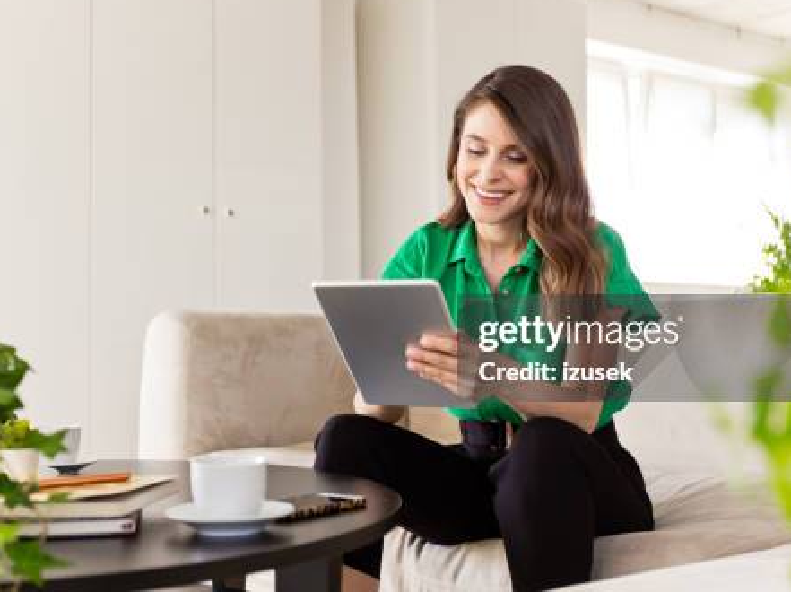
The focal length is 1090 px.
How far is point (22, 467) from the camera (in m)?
1.273
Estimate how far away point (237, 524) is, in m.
1.096
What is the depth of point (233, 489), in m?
1.112
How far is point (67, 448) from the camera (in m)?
1.517
